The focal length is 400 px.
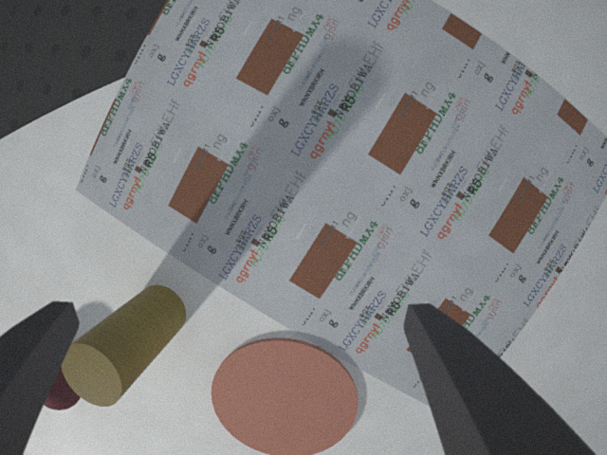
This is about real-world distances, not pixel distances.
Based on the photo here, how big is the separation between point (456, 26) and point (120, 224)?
236 millimetres

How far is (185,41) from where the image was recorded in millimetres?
208

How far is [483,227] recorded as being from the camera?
215 mm

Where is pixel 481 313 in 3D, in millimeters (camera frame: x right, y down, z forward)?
(110, 52, 224)

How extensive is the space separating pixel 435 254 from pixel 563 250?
88mm

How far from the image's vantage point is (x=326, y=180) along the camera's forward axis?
21.8cm

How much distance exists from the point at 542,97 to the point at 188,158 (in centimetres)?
21.3

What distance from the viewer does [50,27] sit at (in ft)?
0.697

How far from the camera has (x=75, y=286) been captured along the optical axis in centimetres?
24.7

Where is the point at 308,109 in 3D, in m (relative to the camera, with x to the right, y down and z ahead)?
(0.003, -0.065, 0.211)

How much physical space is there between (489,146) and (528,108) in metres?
0.035

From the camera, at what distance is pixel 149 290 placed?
229mm

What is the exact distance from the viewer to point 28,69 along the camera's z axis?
0.220 metres

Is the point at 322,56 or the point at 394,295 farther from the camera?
the point at 394,295

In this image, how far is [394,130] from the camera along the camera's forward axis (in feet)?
0.686

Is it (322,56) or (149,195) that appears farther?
(149,195)
